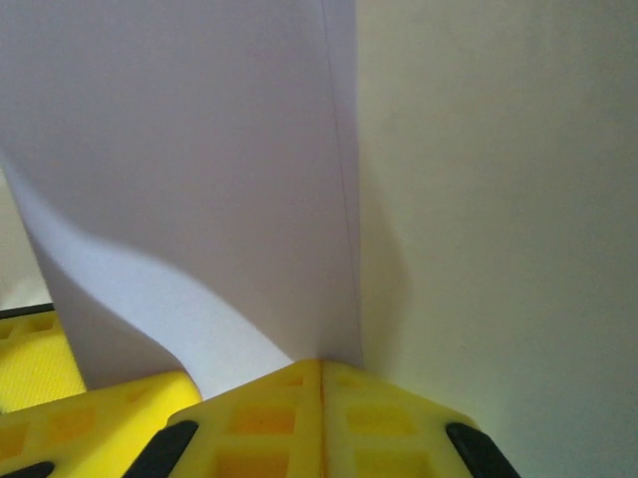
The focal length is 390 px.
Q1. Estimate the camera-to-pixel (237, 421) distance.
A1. about 6.8 cm

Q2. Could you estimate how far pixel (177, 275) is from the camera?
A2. about 10.6 cm

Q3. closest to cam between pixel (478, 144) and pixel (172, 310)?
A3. pixel (478, 144)

